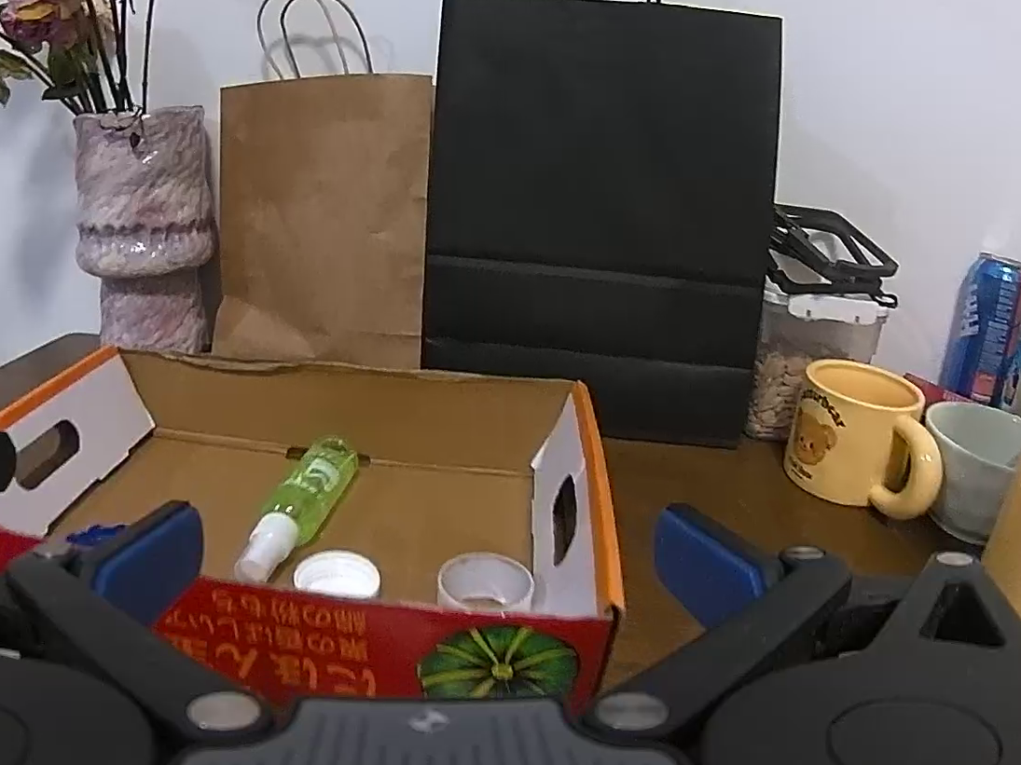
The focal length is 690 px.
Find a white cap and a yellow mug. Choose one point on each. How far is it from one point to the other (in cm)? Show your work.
White cap: pixel (337, 574), depth ≈ 32.6 cm
Yellow mug: pixel (854, 446), depth ≈ 40.3 cm
Offset in the image plane ≈ 33.5 cm
Depth offset = 40.3 - 32.6 = 7.7 cm
Straight-line distance = √(offset in the image plane² + depth offset²) = √(33.5² + 7.7²) = 34.4 cm
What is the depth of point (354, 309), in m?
0.584
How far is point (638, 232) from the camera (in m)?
0.481
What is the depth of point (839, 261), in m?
0.448
